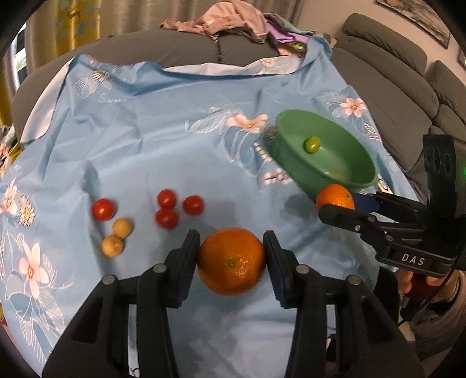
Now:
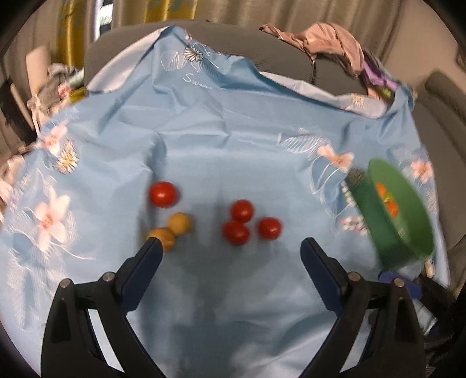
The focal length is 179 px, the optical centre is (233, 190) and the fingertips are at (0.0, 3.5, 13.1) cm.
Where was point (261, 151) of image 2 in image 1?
[174, 142]
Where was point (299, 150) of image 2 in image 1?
[209, 128]
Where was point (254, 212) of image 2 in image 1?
[177, 196]
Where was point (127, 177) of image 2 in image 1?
[73, 207]
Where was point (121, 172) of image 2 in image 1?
[67, 205]
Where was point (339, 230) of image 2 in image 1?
[262, 186]
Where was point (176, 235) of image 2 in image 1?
[121, 237]
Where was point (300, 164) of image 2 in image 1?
[213, 141]
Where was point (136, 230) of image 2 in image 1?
[92, 245]
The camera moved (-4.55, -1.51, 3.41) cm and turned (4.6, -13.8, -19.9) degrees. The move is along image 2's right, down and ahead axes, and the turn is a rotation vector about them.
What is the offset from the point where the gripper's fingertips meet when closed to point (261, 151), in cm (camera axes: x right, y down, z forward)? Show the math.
Same point in image 1: (174, 142)
Lens distortion: too large to triangulate
Estimated depth ≈ 27.6 cm
Right of the camera ≈ 4.4 cm
Down from the camera ≈ -6.2 cm
Offset = (right, down, depth) − fingertips = (4.4, -6.2, 27.6) − (0.0, 3.5, 13.1) = (4.4, -9.7, 14.5) cm
Would the fingertips close on that exact spot? no
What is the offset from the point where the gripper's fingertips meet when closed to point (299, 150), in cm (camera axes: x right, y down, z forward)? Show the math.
Same point in image 1: (209, 128)
Lens distortion: too large to triangulate
Estimated depth ≈ 29.0 cm
Right of the camera ≈ 11.4 cm
Down from the camera ≈ -7.0 cm
Offset = (right, down, depth) − fingertips = (11.4, -7.0, 29.0) − (0.0, 3.5, 13.1) = (11.4, -10.5, 15.9) cm
Would the fingertips close on that exact spot? no
